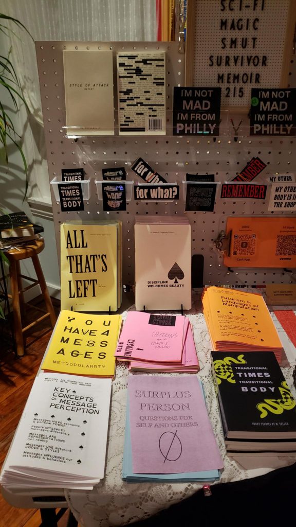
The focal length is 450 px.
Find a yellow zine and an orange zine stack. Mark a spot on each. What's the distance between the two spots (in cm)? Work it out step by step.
Yellow zine: at (89, 266), depth ~ 111.6 cm
Orange zine stack: at (239, 321), depth ~ 103.3 cm
Gap across the image ~ 37.3 cm
Depth gap = 111.6 - 103.3 = 8.3 cm
Total distance = sqrt(gap across the image**2 + depth gap**2) = sqrt(37.3**2 + 8.3**2) = 38.2 cm
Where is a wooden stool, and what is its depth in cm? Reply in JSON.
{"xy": [20, 290], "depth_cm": 188.9}
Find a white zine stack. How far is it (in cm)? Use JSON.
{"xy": [162, 263], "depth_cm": 111.4}
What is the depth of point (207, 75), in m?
1.009
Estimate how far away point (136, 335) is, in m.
1.027
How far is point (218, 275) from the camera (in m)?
1.214
